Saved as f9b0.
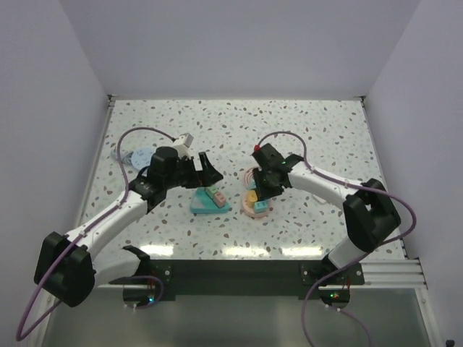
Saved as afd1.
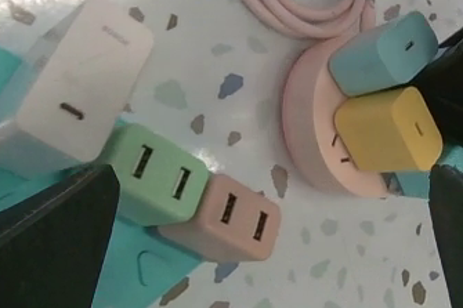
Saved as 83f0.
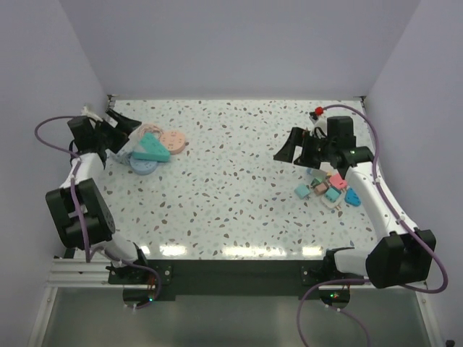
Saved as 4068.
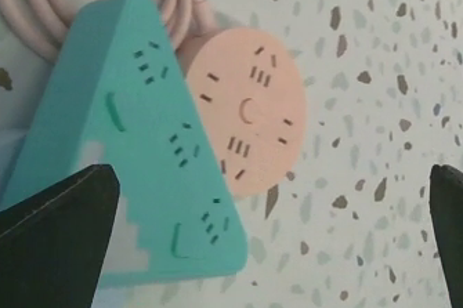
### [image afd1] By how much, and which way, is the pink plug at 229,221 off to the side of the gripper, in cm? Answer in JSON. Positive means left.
{"left_cm": 2.0}

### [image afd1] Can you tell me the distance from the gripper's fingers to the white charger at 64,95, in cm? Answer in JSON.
{"value_cm": 7.2}

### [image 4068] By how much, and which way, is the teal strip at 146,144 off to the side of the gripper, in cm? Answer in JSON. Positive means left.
{"left_cm": 5.6}

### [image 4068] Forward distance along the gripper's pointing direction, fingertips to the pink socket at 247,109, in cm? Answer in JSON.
{"value_cm": 11.9}

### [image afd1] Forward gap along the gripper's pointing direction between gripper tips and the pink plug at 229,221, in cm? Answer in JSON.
{"value_cm": 2.3}

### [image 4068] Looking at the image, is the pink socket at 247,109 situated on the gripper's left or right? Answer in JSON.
{"value": "left"}

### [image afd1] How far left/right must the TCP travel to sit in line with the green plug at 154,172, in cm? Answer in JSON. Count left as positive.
{"left_cm": 4.5}

